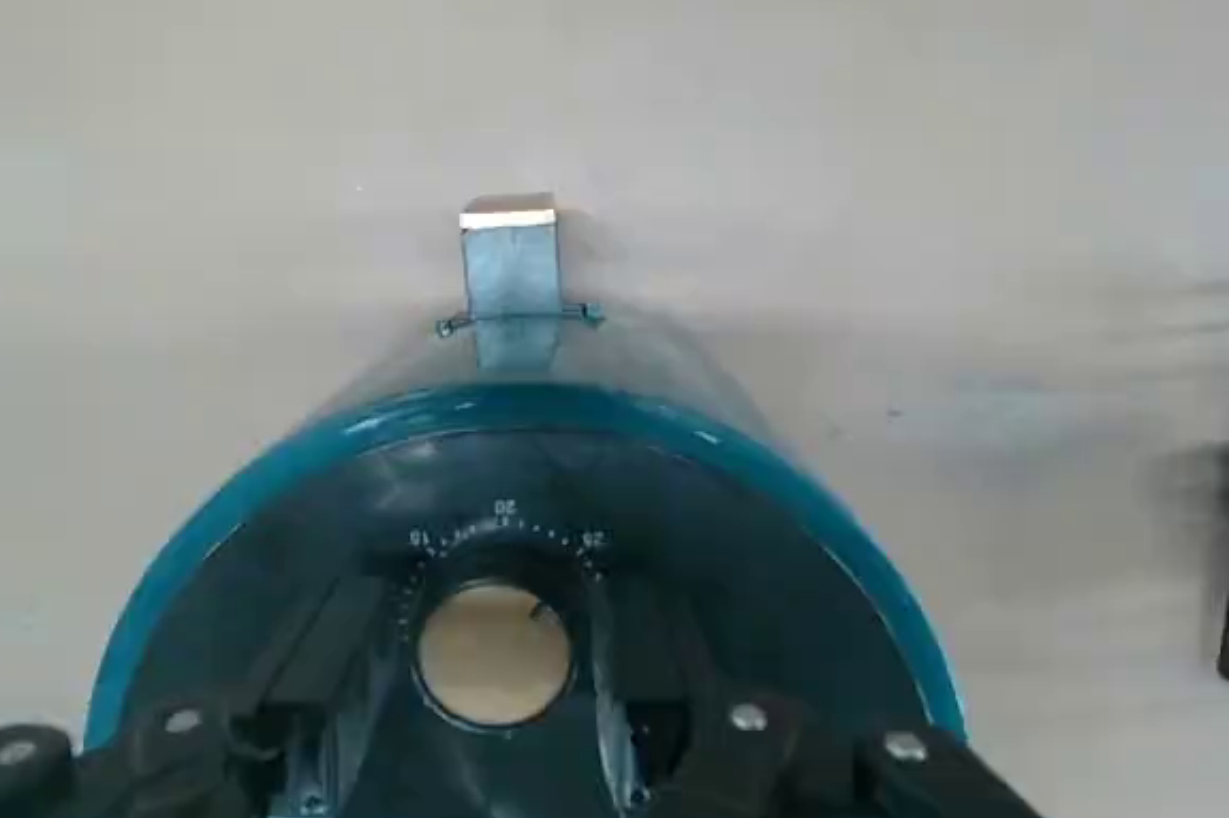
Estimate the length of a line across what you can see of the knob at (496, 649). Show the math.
Real span ≈ 4.1 cm
Opposite edges: (493, 728), (503, 525)
Apparent span = √((503 − 493)² + (728 − 525)²) = 203 px
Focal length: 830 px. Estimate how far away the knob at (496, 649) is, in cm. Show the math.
Distance from the camera = focal length × real span ÷ apparent span = 830 × 4.1 ÷ 203 = 16.8 cm
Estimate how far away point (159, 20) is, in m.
0.43
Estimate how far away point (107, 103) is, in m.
0.43
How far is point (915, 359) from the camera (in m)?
0.43
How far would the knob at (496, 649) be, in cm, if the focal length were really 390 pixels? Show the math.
Distance from the camera = focal length × real span ÷ apparent span = 390 × 4.1 ÷ 203 = 7.9 cm
